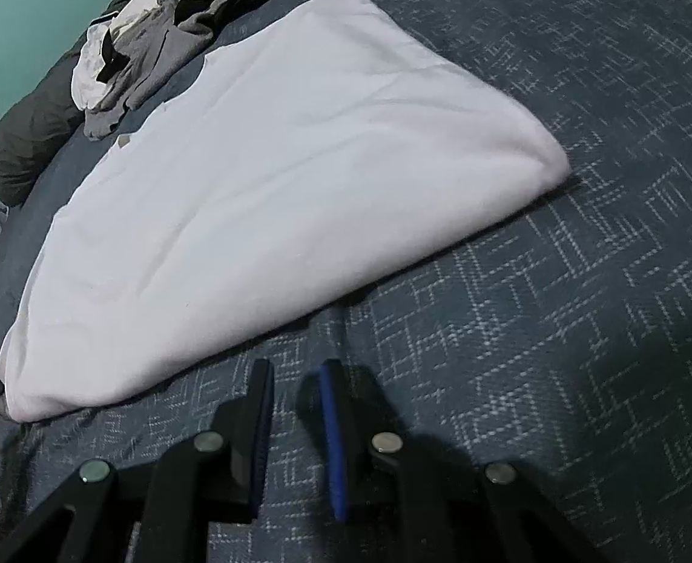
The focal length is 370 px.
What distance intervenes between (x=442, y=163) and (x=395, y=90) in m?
0.06

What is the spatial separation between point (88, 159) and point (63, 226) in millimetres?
227

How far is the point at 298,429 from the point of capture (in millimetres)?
123

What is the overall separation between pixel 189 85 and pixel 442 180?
399 millimetres

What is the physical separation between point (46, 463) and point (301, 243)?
0.950 feet

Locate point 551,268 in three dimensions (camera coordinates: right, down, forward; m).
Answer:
(0.063, -0.004, 0.101)

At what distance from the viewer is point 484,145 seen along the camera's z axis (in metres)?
0.11

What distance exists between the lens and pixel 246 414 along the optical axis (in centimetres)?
9.1

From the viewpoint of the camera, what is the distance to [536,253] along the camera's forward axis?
10.6 cm

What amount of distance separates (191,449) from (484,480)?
0.07 m

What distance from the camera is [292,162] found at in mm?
172

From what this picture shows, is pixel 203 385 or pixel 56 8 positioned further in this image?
pixel 56 8

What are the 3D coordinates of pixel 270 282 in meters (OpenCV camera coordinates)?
(-0.029, 0.000, 0.144)

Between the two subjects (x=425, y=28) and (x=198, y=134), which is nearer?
(x=425, y=28)

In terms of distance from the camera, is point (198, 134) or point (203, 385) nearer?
point (203, 385)

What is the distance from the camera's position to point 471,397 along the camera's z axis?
0.10 metres

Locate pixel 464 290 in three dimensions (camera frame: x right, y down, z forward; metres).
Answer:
(0.038, 0.003, 0.115)

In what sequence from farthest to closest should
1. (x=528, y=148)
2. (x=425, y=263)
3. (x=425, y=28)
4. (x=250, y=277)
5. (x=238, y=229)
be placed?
1. (x=425, y=28)
2. (x=238, y=229)
3. (x=250, y=277)
4. (x=425, y=263)
5. (x=528, y=148)

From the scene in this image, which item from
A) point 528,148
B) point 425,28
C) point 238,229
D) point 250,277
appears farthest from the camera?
point 425,28

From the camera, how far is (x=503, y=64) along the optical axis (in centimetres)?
14.7

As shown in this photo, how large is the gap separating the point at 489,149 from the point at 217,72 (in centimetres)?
30.8

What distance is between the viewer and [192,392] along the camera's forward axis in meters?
0.16

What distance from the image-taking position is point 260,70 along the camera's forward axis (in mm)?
255
